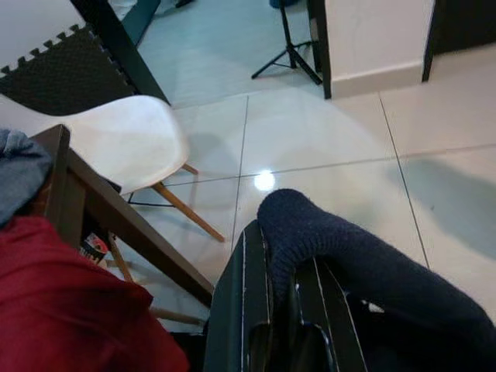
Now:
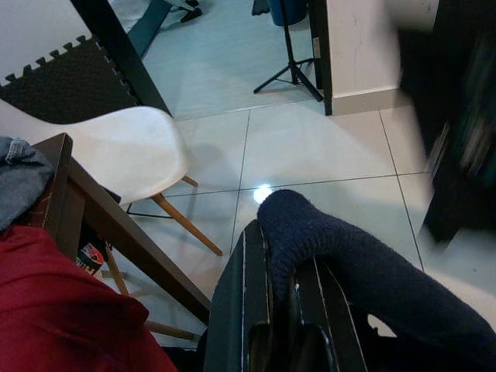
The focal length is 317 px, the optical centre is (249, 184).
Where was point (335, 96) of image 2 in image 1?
[333, 79]
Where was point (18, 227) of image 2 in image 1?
[20, 218]
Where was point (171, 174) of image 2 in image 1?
[171, 163]
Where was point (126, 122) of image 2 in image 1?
[124, 111]
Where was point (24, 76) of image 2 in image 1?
[19, 68]
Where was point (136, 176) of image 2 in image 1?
[135, 165]
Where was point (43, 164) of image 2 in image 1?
[41, 156]
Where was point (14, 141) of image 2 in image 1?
[11, 133]
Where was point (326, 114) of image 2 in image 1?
[325, 98]
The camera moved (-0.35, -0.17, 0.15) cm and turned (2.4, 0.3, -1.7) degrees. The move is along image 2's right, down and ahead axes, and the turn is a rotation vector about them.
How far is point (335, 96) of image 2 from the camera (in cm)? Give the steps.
In image 1: (333, 79)
Lens distortion: small
Corrected for the turn = (333, 79) rotated by (-2.4, -0.3, 1.7) degrees = (333, 96)
Parallax in x = 333 - 335 = -2 px, too small to triangulate
Depth ≈ 134.9 cm
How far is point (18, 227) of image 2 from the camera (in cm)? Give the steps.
In image 1: (20, 218)
Lens distortion: small
Corrected for the turn = (20, 218) rotated by (-2.4, -0.3, 1.7) degrees = (15, 225)
Parallax in x = 15 - 18 = -3 px, too small to triangulate
Depth ≈ 31.9 cm
